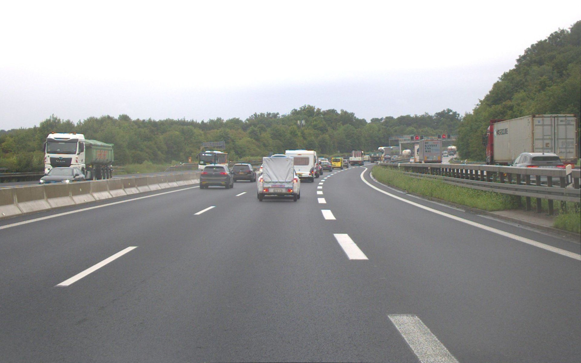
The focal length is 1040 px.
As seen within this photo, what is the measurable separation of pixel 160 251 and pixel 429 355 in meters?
10.3

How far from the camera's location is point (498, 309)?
1090 cm

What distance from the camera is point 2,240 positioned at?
66.7ft

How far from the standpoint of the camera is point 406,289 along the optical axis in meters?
12.7

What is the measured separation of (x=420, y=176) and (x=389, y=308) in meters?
51.0

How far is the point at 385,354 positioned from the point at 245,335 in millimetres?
1566

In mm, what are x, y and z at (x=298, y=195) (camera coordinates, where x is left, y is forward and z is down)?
(-387, 40883, 683)

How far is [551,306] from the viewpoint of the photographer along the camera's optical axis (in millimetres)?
11180

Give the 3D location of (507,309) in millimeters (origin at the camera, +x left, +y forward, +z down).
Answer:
(-2313, 10940, 1382)

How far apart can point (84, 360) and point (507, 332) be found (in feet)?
12.5

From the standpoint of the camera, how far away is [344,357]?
322 inches

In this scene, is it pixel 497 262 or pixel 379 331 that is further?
pixel 497 262

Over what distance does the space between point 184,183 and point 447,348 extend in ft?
182

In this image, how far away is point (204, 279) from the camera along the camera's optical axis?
45.6 ft

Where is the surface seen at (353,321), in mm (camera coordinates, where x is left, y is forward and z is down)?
(-627, 10033, 1382)

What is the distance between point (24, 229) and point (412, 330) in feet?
51.2

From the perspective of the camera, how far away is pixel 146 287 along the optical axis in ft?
42.0

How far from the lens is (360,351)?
338 inches

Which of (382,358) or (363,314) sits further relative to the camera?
(363,314)

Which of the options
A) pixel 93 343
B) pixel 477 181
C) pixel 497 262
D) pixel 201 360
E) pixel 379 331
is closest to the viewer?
pixel 201 360

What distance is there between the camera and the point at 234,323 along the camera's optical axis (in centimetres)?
993

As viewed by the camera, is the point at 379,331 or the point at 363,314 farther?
the point at 363,314

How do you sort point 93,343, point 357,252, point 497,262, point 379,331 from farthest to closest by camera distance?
point 357,252
point 497,262
point 379,331
point 93,343
